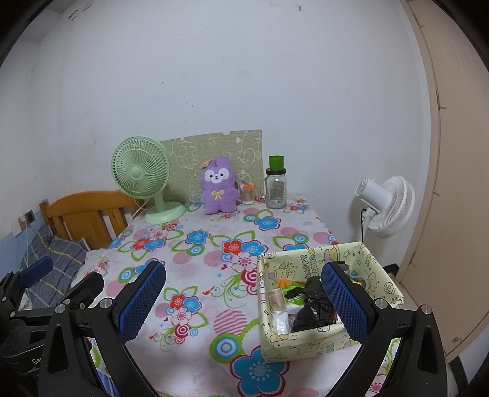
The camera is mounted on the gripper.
As the image shows it, is the white fan at pixel (389, 202) left or right of the pale yellow cartoon-print box at pixel (298, 265)? Right
Does the purple plush toy at pixel (219, 194) span less than 87 mm in width? No
When the pale yellow cartoon-print box at pixel (298, 265) is moved to the purple plush toy at pixel (219, 194), is the motion up or down in the image? Up
To get the purple plush toy at pixel (219, 194) over to the pale yellow cartoon-print box at pixel (298, 265), would it have to move closer to the camera or farther from the camera? Closer
Look at the white fan at pixel (389, 202). Is the pale yellow cartoon-print box at pixel (298, 265) farther from the camera than that, or closer? Closer
